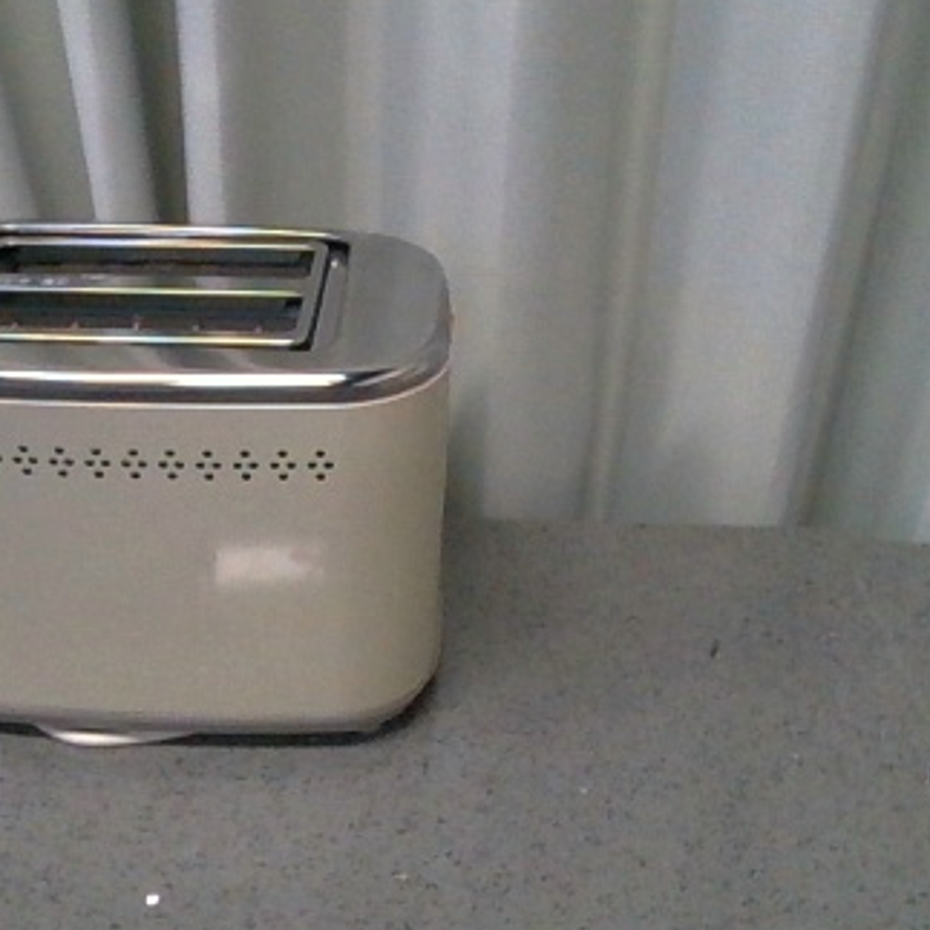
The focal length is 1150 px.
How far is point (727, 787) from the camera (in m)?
0.468
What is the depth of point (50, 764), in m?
0.482
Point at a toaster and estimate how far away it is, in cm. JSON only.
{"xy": [136, 456], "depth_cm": 41.0}
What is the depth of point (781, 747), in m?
0.488
